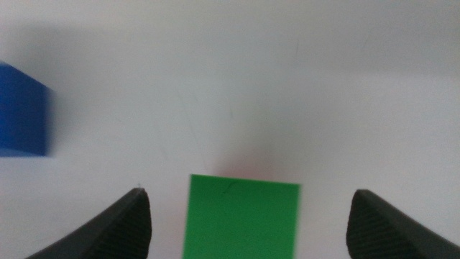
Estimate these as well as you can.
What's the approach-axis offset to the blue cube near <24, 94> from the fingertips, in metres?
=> ~0.108 m
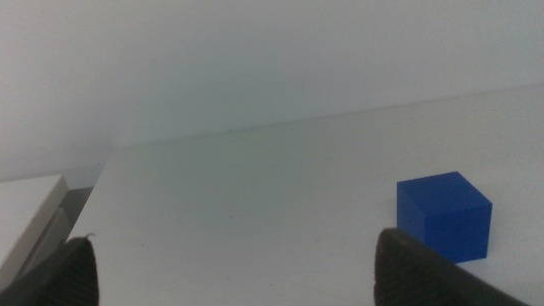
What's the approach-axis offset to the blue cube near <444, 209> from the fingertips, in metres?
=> ~0.193 m
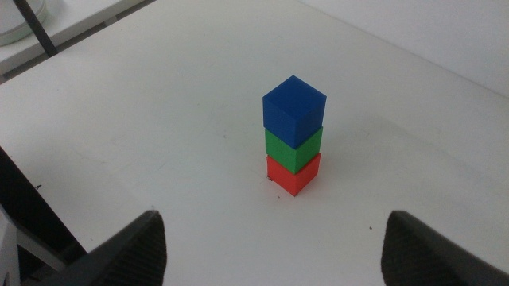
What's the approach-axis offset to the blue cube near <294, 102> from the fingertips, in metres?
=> ~0.273 m
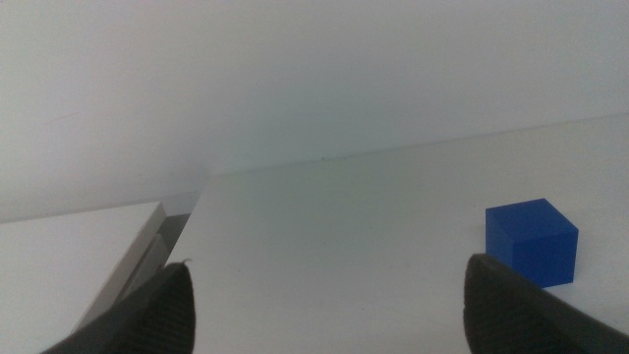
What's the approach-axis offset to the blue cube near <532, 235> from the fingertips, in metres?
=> ~0.193 m
